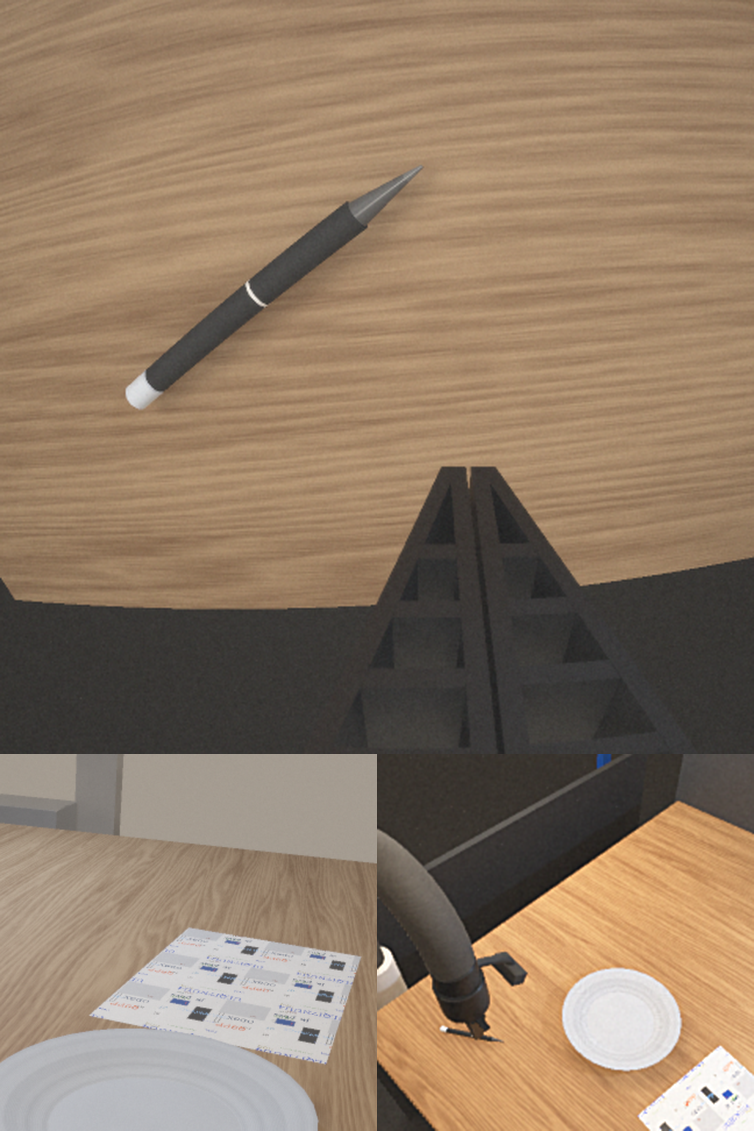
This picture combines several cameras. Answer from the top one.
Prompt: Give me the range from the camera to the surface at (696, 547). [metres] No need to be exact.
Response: The surface at (696, 547) sits about 0.24 metres away.

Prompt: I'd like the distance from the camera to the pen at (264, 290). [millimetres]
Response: Maybe 185 millimetres.

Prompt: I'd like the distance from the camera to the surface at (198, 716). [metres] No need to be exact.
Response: Close to 1.67 metres.

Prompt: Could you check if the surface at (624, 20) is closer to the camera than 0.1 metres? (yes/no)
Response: No.

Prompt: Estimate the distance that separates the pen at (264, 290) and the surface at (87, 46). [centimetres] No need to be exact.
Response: Somewhere around 10 centimetres.

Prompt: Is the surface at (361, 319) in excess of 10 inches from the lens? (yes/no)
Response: No.

